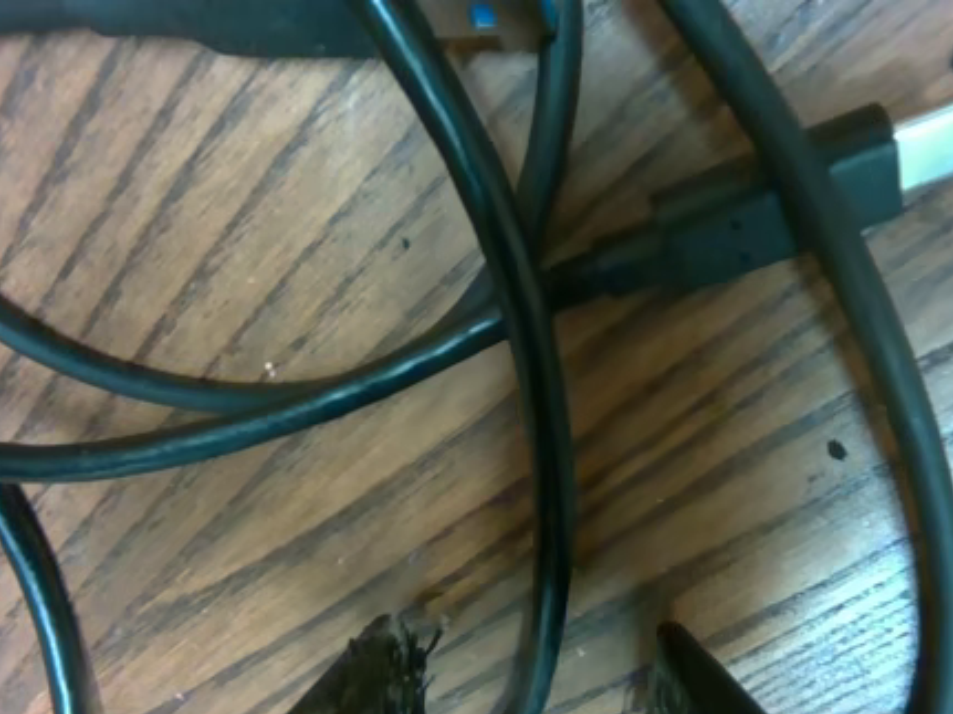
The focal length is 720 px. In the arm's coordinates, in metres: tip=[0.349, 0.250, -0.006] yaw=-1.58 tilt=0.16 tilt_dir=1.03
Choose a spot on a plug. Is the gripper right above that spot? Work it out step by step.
Plug: at (905, 151)
Where the gripper would land: (544, 651)
Gap right in the picture ≈ 0.036 m
Gap up in the picture ≈ 0.063 m
Picture right, in the arm's axes = (cos(yaw), sin(yaw)) = (cos(-1.58), sin(-1.58)) = (-0.009, -1.000)
Picture up, in the arm's axes = (-sin(yaw), cos(yaw)) = (1.000, -0.009)
Move = gap right * picture right + gap up * picture up = 0.036 * (-0.009, -1.000) + 0.063 * (1.000, -0.009) = (0.063, -0.037) m
Goal = tip + move = (0.349, 0.250) + (0.063, -0.037) = (0.412, 0.213) m
Distance to move = sqrt(0.063^2 + (-0.037)^2) = 0.073 m
Lined up (within 0.02 m)? 0.073 >= 0.02, so no
